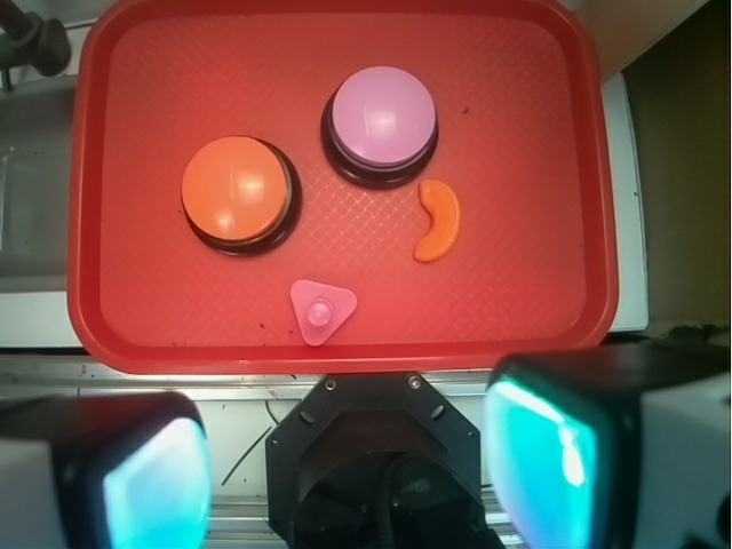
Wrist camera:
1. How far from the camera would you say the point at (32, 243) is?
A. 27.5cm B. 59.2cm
A. 27.5cm
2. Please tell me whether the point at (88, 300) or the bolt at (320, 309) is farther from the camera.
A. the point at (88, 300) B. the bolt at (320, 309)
A. the point at (88, 300)
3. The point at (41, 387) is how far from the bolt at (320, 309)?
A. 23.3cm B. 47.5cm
A. 23.3cm
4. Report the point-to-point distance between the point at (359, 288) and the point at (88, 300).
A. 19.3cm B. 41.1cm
A. 19.3cm
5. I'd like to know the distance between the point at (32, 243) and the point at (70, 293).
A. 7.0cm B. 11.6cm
A. 7.0cm
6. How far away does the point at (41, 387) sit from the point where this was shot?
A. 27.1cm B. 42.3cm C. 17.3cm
A. 27.1cm
